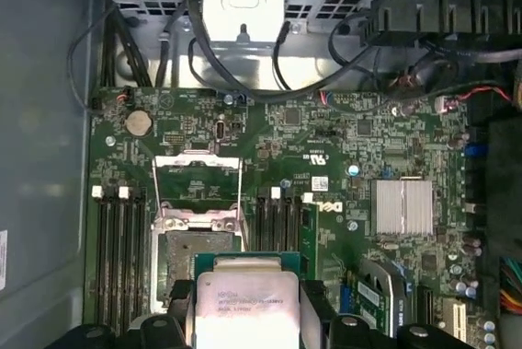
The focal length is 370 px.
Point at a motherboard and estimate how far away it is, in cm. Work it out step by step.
Position in the image: (347, 180)
Edge pixels: (88, 204), (466, 225)
Apparent span = √((466 - 88)² + (225 - 204)²) = 379 px
Actual span ≈ 30.1 cm
Depth = focal length · actual span / apparent span = 370 · 30.1 / 379 = 29.4 cm
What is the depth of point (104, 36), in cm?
31.3
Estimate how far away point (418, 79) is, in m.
0.297
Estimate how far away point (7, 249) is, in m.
0.189
